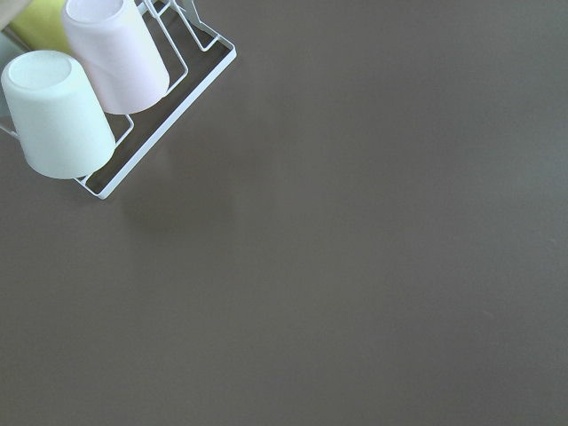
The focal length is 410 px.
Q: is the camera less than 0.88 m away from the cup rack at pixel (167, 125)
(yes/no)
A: yes
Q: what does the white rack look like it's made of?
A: coated metal wire
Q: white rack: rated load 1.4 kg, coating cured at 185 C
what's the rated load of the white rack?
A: The white rack is rated for 1.4 kg.
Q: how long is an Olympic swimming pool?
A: 50 metres
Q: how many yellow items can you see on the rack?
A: There is one yellow item.
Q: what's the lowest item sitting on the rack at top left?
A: an upside-down cup
